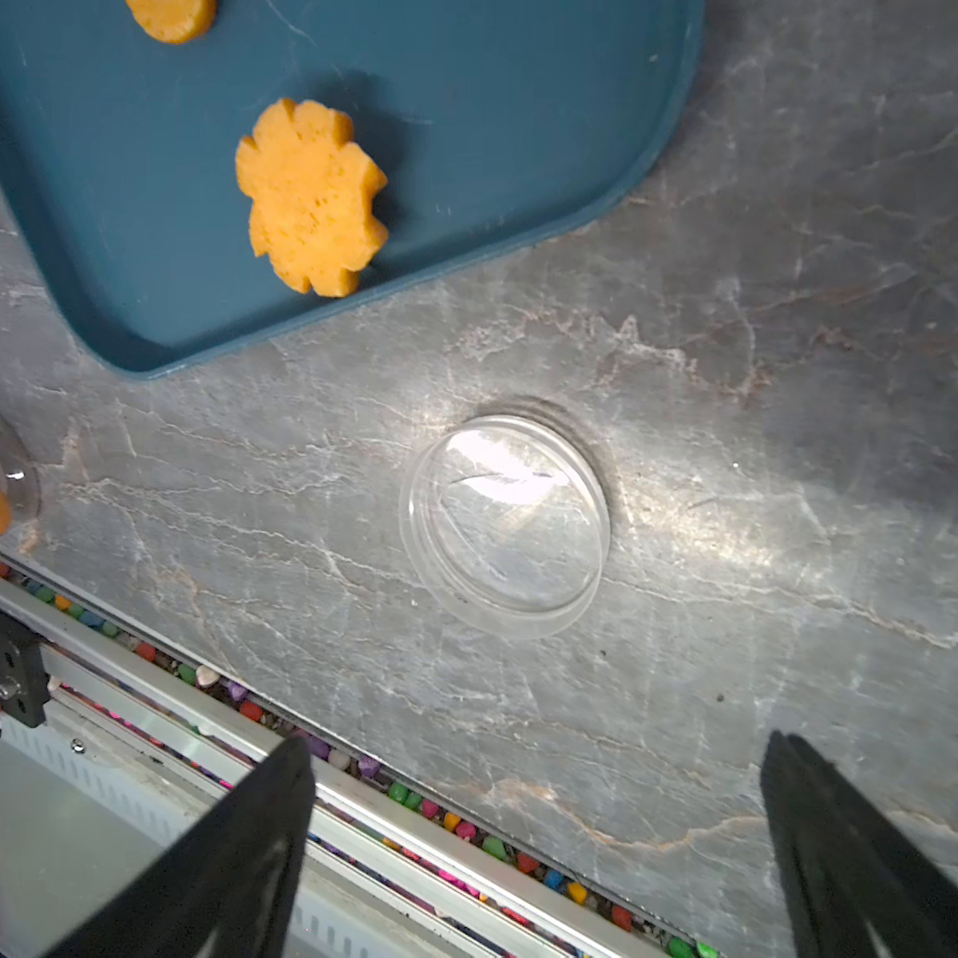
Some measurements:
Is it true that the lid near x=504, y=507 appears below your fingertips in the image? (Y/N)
N.

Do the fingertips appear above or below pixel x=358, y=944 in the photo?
Above.

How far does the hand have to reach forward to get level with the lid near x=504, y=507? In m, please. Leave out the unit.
0.081

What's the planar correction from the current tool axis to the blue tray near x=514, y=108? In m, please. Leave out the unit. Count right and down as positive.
(-0.007, -0.102)

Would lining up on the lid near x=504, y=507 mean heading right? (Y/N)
N.

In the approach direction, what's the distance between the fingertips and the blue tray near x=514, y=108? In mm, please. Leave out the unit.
85

